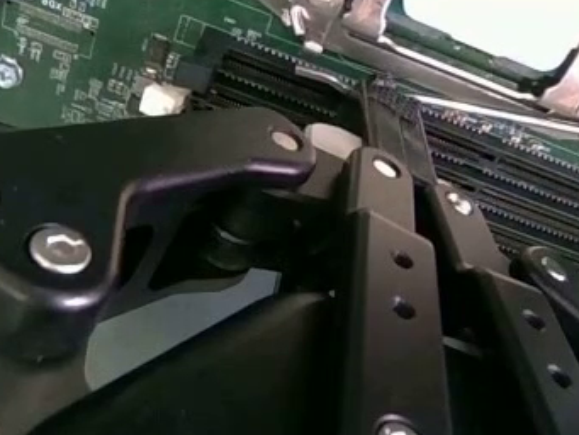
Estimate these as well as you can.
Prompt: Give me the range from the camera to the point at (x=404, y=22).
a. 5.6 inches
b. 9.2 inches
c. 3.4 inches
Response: a.

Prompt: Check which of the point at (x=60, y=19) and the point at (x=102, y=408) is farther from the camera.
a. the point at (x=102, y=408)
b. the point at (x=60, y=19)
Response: b.

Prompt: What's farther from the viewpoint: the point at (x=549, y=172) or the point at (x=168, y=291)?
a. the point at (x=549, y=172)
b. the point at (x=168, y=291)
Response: a.

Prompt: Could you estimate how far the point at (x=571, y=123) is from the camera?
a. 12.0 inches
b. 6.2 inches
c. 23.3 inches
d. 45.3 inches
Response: b.

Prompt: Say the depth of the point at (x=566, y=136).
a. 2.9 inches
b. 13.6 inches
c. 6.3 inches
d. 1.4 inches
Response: c.

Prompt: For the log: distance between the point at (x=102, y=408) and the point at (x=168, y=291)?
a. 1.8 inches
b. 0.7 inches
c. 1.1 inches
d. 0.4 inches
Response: a.

